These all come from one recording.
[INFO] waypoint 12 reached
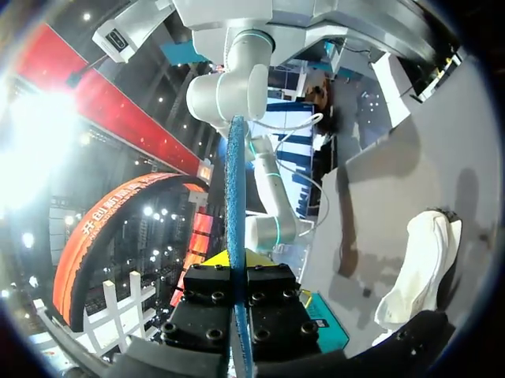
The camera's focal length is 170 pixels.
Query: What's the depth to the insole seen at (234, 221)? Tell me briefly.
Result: The camera is 0.3 feet from the insole seen at (234, 221).
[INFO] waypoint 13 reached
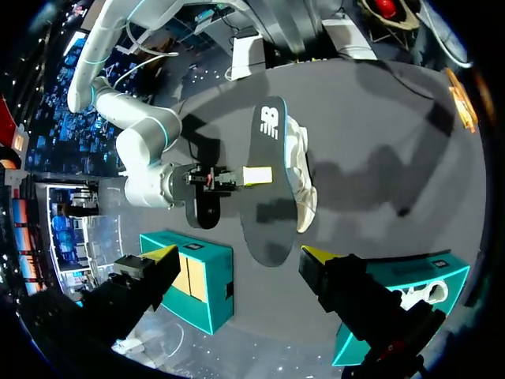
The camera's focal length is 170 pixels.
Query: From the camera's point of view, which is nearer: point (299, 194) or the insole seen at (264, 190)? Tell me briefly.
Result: The insole seen at (264, 190).
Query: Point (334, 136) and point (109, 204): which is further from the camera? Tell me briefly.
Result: Probably point (109, 204).
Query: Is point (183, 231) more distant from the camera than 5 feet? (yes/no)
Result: No.
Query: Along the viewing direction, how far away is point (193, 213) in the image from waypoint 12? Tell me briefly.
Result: Approximately 25.0 feet.
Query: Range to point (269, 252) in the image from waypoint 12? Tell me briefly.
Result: That's 1.6 feet.
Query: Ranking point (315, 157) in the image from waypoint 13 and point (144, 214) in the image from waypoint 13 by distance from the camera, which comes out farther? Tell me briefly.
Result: Point (144, 214) in the image from waypoint 13 is further away.
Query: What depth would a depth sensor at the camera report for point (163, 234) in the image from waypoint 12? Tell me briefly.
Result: 20.6 feet, roughly.
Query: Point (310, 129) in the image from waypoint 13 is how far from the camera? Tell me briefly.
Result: Roughly 1.4 feet from the viewpoint.
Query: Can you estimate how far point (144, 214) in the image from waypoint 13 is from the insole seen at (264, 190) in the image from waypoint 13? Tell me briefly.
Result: Around 2.7 feet.
